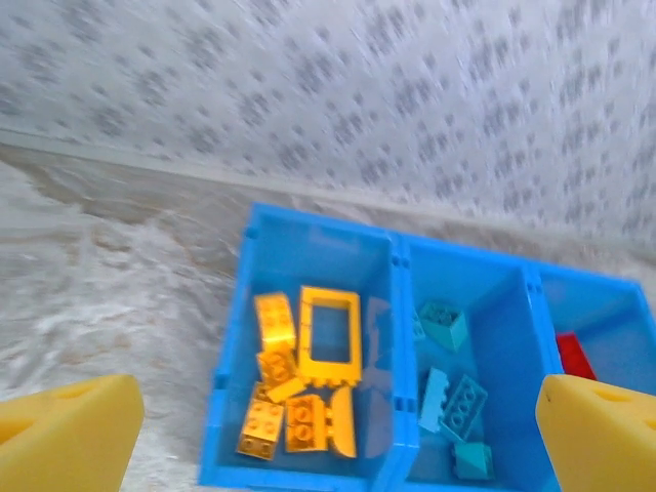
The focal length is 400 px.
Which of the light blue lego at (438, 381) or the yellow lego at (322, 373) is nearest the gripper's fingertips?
the yellow lego
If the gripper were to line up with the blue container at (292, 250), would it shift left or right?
left
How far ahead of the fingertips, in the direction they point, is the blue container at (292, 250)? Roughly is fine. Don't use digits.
three hundred eighteen millimetres
